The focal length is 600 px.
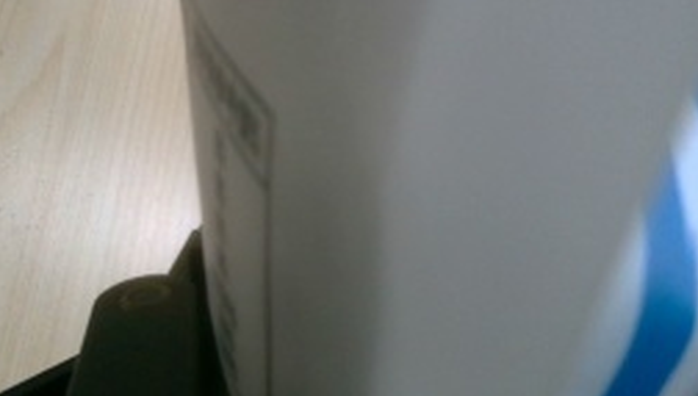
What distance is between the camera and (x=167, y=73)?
0.27m

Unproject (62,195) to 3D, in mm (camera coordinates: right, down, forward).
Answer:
(-98, -1, 207)

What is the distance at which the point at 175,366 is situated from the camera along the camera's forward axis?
0.07 metres

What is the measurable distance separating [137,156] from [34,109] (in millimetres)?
63

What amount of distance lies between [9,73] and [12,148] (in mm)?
22

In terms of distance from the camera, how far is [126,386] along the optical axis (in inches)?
2.48

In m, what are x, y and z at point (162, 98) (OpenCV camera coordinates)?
(-0.082, -0.044, 0.264)

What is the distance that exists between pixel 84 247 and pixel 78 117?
48 mm

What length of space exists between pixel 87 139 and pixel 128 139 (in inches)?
1.06

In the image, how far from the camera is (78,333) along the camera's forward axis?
22.5 centimetres

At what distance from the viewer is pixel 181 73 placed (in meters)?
0.28

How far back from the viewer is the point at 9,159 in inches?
7.14

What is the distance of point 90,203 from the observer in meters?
0.22

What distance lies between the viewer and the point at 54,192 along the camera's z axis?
0.664 ft

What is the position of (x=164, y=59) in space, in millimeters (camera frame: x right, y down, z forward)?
(-81, -61, 262)

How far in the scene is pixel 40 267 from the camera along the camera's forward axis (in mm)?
201
